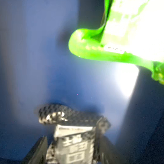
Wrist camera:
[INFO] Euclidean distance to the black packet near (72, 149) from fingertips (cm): 0.8
